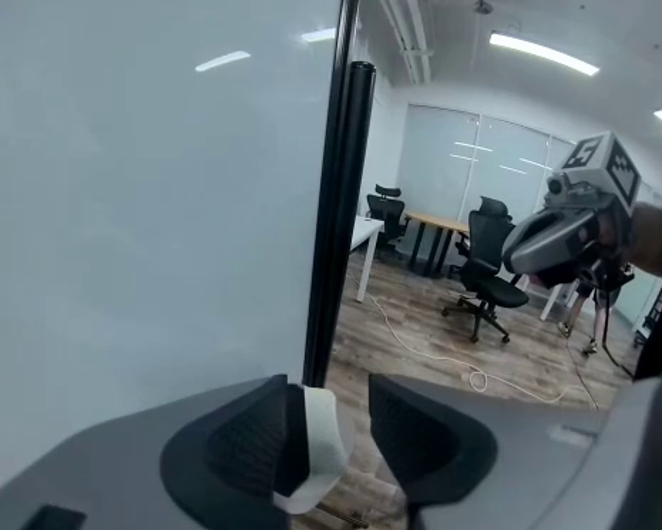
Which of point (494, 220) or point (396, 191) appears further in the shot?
point (396, 191)

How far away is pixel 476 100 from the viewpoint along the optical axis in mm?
2490

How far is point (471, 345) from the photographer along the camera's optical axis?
1.629 meters

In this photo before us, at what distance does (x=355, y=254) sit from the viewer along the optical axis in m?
3.124

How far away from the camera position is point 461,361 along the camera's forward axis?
1449 mm

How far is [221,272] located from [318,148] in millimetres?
85

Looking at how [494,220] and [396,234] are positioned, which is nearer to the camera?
[494,220]

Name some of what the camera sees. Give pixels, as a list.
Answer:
- eraser [315, 438]

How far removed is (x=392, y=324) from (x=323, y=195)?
183.3 centimetres

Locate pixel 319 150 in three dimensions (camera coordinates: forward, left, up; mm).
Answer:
(115, 6, 66)

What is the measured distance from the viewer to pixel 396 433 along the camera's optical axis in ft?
0.231

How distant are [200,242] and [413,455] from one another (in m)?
0.105

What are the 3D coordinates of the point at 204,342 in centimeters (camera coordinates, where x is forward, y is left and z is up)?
(7.3, 4.9, -3.0)

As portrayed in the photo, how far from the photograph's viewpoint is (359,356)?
55.09 inches

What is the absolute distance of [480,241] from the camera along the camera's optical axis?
69.82 inches

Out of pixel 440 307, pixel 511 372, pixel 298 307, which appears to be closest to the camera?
pixel 298 307

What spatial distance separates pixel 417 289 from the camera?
248.5cm

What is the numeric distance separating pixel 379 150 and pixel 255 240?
341.9 centimetres
